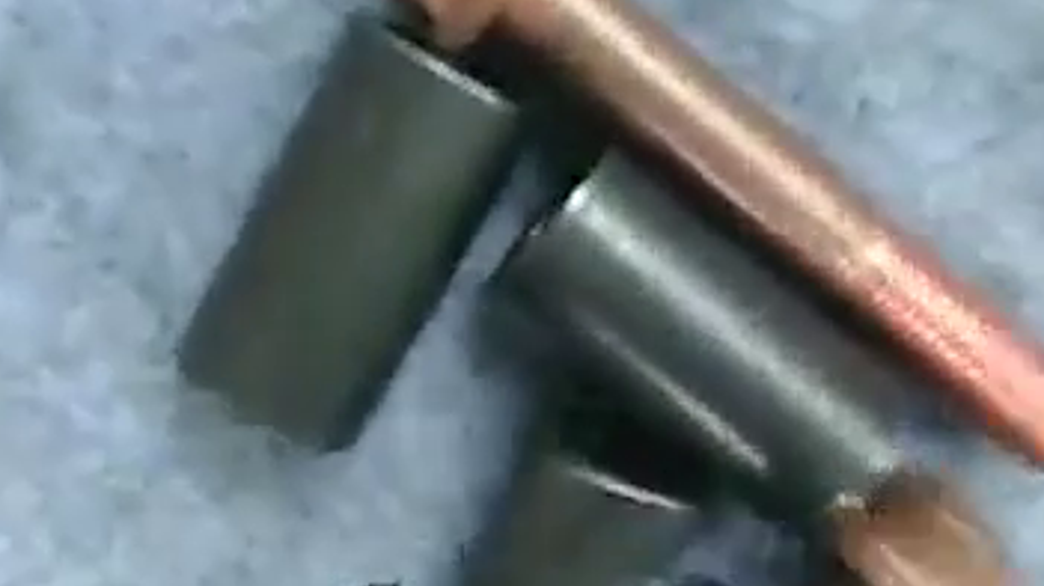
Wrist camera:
The outer sleeve is roughly 17 mm across.
The longest visible dimension of the outer sleeve is 34 mm.
Along the camera's viewing axis, the long bolt is 111 mm out.
